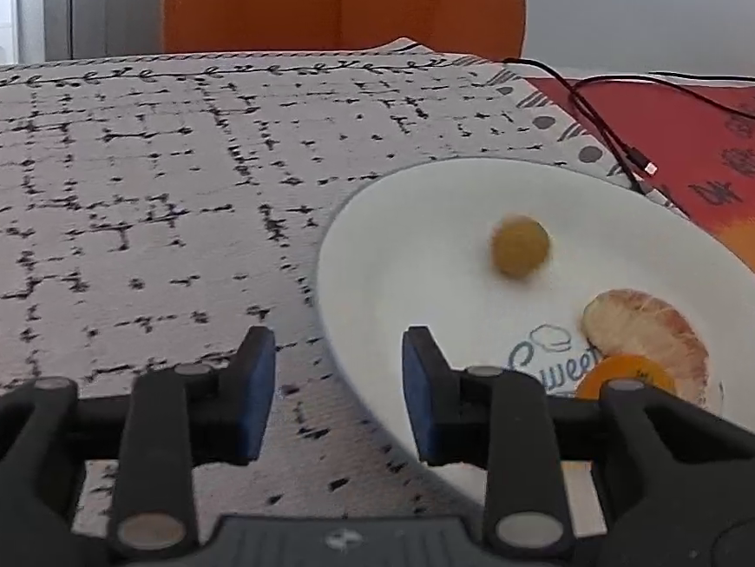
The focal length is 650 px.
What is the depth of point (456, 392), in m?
0.103
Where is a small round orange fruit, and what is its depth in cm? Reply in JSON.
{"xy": [519, 241], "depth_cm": 27.4}
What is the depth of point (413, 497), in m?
0.189
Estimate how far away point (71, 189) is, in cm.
29.5
